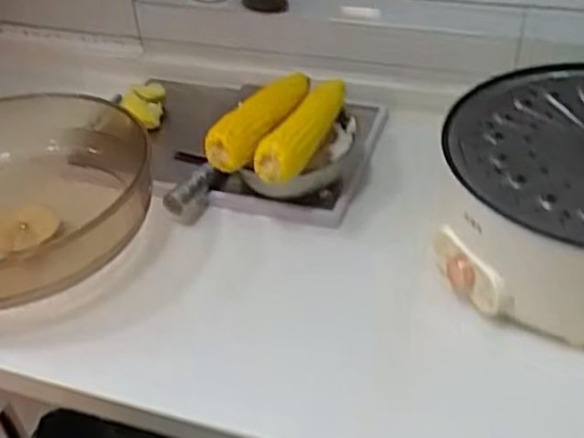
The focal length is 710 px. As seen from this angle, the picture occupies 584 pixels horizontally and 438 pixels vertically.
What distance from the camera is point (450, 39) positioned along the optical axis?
981 millimetres

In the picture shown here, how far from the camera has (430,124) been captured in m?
1.038

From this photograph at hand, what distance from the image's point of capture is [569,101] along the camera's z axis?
817 millimetres

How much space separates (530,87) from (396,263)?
0.260 meters

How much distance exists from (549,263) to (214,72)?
0.617 metres

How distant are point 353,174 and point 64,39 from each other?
0.553 meters

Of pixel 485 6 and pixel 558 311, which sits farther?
pixel 485 6

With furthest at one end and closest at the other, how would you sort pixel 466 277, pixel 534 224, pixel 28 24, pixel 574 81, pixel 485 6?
pixel 28 24 → pixel 485 6 → pixel 574 81 → pixel 466 277 → pixel 534 224

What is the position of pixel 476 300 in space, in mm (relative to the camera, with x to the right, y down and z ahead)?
(191, 84, 739)

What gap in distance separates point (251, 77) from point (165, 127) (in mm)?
152

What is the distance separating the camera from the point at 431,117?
3.389 ft

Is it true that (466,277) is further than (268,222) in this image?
No

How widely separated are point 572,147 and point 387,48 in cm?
34.6

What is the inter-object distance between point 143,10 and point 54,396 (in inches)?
24.32

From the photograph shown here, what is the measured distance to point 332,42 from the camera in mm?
1032

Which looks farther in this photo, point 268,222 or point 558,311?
point 268,222

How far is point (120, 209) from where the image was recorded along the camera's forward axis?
2.594ft

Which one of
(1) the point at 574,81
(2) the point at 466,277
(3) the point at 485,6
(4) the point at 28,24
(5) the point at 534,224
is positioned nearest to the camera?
(5) the point at 534,224

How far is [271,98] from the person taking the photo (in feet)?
2.861

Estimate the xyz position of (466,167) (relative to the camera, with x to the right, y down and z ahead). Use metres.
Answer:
(0.179, -0.053, 0.729)

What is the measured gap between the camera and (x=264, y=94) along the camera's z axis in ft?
2.903

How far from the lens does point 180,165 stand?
963 millimetres

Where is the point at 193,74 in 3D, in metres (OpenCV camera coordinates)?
(-0.150, -0.222, 1.089)
